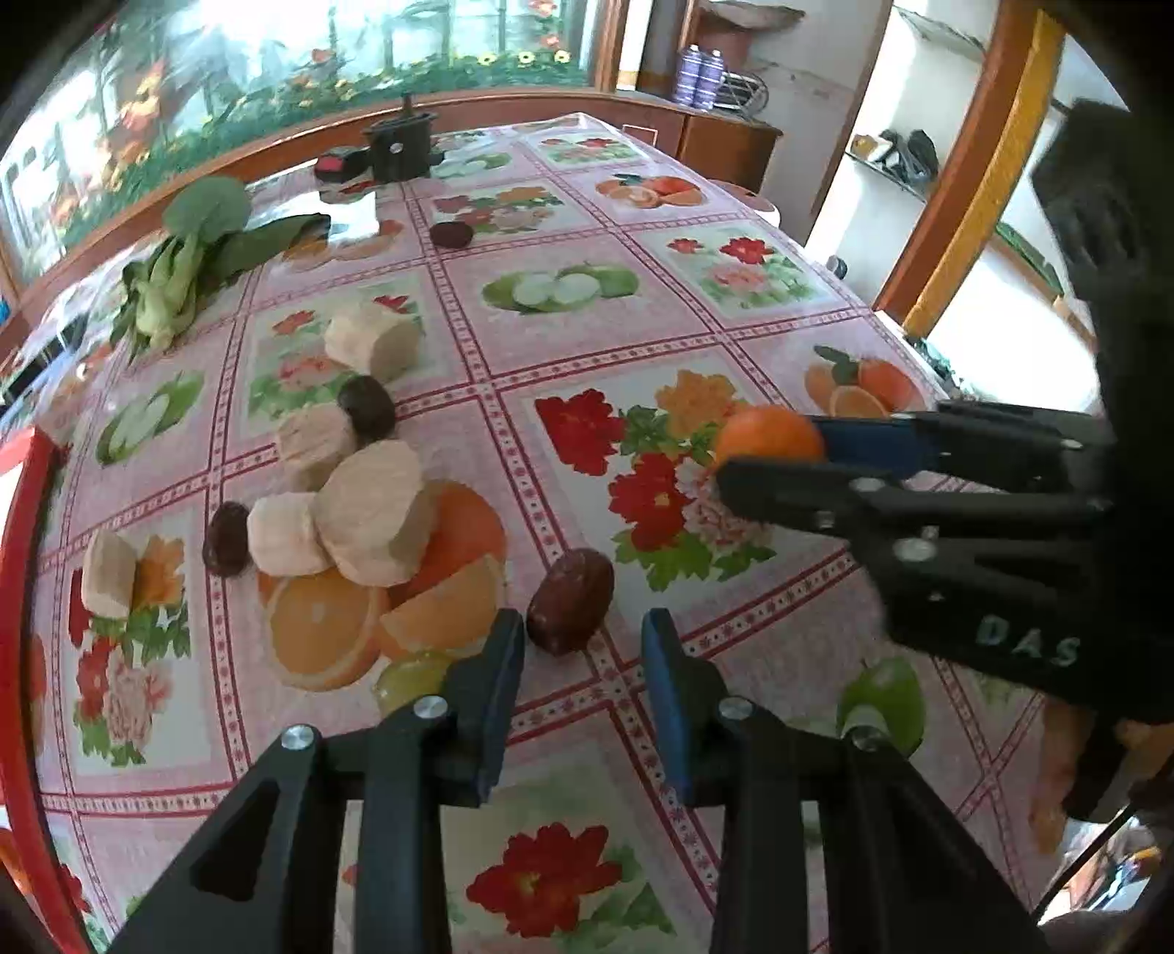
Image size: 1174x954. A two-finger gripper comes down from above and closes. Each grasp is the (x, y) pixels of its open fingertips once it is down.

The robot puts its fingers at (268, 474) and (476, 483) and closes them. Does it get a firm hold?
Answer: No

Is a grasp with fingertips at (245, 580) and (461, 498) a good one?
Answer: Yes

